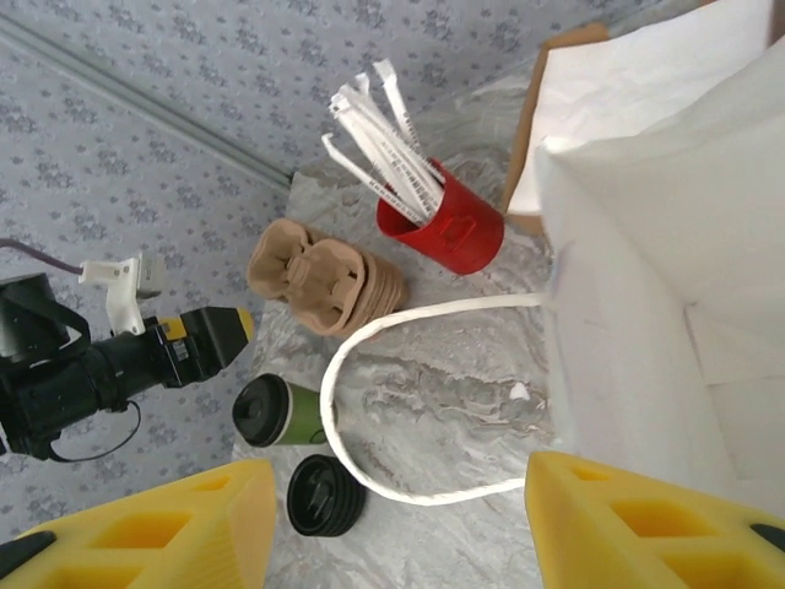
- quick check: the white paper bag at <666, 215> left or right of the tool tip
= right
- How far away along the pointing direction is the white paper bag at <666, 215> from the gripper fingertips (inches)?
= 7.8
